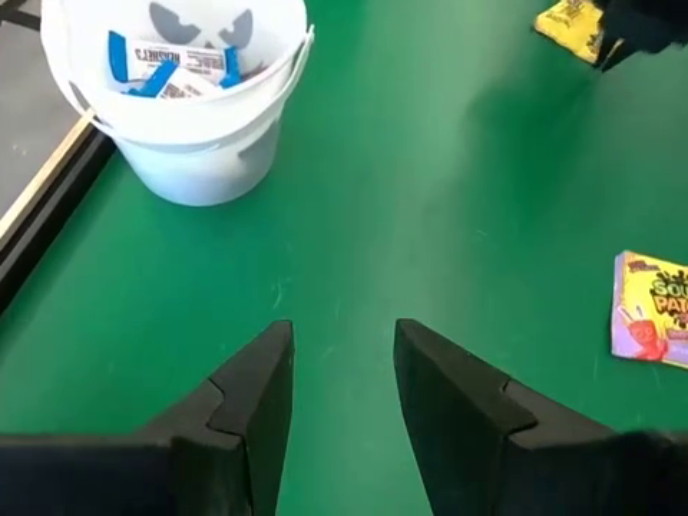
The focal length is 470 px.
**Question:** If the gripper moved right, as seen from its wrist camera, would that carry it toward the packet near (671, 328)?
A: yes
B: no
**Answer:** A

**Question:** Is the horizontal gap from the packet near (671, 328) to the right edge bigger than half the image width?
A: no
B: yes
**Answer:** A

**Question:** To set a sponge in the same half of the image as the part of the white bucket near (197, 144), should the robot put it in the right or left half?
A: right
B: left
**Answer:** B

